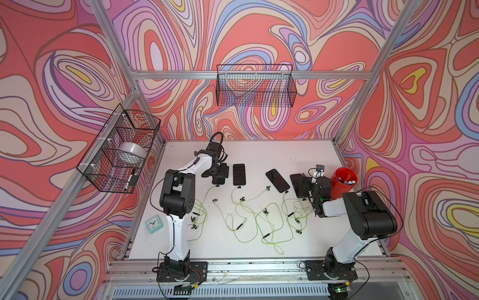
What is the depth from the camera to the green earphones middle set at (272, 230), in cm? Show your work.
Edge pixels: (260, 233), (284, 226)
Actual size ≈ 12.1 cm
Size in pixels = sqrt((284 - 260)^2 + (233 - 226)^2) = 25 px
Focal length ≈ 180 px
Distance = focal length * actual size / size in pixels = 180 * 12.1 / 25 = 87.1 cm
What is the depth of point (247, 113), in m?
1.11
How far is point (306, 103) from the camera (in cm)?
106.4
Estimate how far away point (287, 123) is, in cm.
117.1
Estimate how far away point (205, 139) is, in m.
1.25
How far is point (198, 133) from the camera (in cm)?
122.2
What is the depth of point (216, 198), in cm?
96.9
